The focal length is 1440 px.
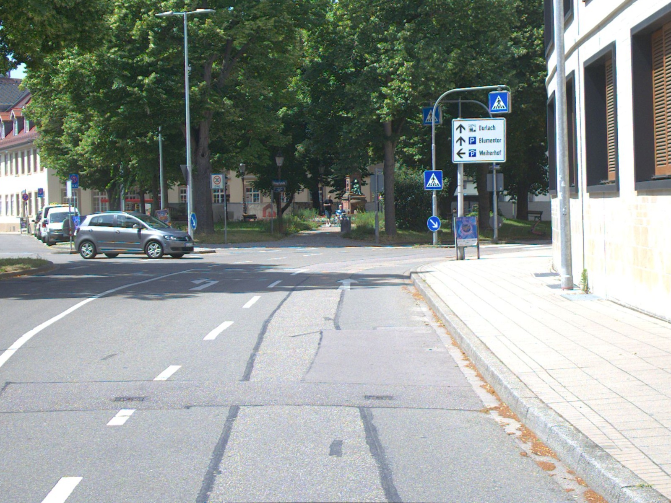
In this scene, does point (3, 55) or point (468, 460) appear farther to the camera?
point (3, 55)

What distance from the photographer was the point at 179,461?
349 inches

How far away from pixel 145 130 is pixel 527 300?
53151mm

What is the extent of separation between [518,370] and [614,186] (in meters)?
9.13

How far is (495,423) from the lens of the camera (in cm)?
1055

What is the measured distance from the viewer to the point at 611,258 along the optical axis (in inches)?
866

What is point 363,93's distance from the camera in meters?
65.1

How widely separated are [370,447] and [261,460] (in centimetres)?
83

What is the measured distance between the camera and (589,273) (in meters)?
25.1

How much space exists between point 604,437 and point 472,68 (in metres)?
55.8

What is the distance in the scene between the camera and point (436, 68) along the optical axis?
61146mm

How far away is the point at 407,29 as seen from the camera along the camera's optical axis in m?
62.9

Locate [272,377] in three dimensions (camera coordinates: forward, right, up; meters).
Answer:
(13.33, -0.59, -1.16)

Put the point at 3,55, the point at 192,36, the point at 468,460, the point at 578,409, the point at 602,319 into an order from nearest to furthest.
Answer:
the point at 468,460
the point at 578,409
the point at 602,319
the point at 3,55
the point at 192,36

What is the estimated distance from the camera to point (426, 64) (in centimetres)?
6124

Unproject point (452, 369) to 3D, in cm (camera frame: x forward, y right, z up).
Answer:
(1402, 114, -114)

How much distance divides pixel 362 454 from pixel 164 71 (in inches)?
2026

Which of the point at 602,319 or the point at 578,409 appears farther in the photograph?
the point at 602,319

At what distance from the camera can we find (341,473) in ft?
28.1

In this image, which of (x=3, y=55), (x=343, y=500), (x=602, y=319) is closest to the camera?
(x=343, y=500)

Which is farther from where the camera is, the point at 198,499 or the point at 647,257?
the point at 647,257

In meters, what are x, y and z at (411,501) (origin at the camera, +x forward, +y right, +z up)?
(7.62, 0.40, -1.31)

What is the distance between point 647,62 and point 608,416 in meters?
9.37
